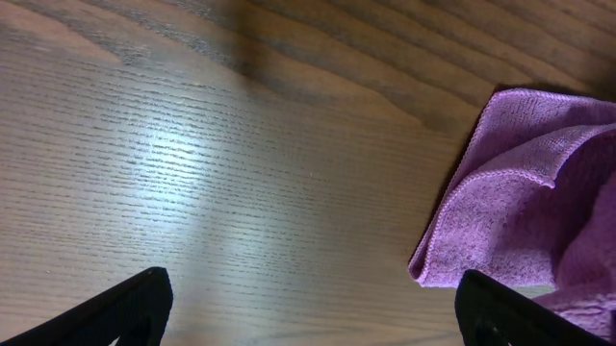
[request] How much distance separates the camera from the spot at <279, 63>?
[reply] 155 mm
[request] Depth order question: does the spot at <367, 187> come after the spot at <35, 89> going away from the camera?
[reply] yes
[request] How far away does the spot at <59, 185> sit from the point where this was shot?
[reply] 167 mm
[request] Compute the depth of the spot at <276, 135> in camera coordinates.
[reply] 172 mm
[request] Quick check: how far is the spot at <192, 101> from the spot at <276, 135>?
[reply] 46 mm
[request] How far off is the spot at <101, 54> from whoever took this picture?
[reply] 141 mm
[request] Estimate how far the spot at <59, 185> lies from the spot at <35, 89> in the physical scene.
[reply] 52 mm
